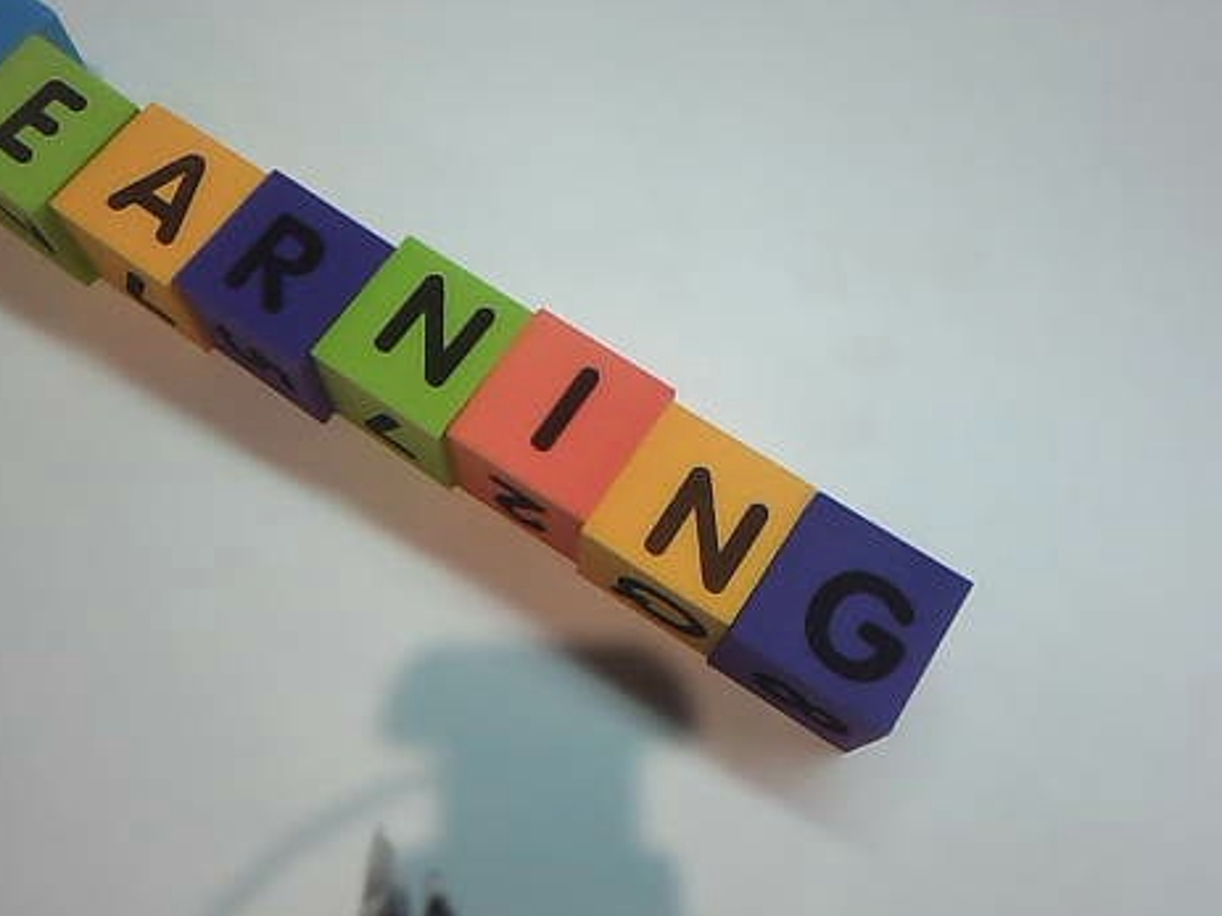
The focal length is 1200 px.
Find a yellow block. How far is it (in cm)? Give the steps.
Pixel: (700, 513)
Edge pixels: (637, 606), (743, 445)
Span in the image = sqrt((743 - 637)^2 + (606 - 445)^2) = 193 px
Actual span: about 6.0 cm
Depth = focal length * actual span / span in the image = 1200 * 6.0 / 193 = 37.3 cm
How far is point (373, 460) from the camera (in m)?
0.410
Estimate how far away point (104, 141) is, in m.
0.393
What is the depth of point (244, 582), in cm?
39.6
